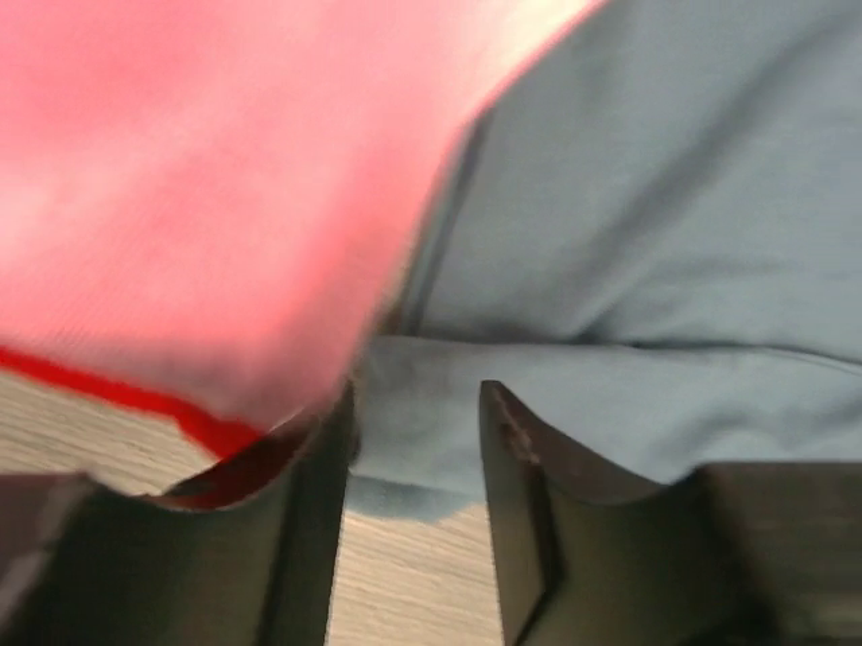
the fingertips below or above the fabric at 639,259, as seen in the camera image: Below
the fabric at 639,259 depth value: 22.4 cm
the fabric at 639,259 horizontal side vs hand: Right
